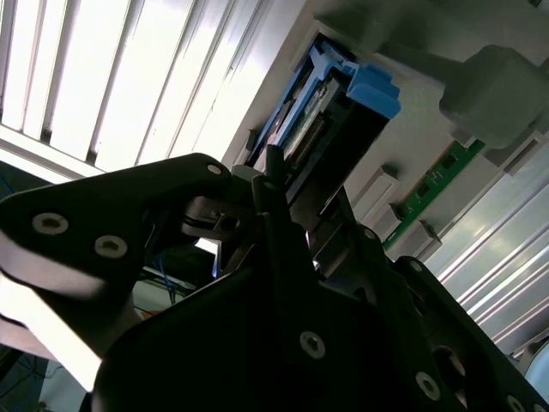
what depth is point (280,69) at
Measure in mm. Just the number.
248
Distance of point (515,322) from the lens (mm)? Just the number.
379
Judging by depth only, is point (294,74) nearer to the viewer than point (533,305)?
Yes
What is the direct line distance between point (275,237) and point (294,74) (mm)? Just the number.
164
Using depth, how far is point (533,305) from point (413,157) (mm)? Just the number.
241
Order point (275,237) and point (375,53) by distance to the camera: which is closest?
point (275,237)
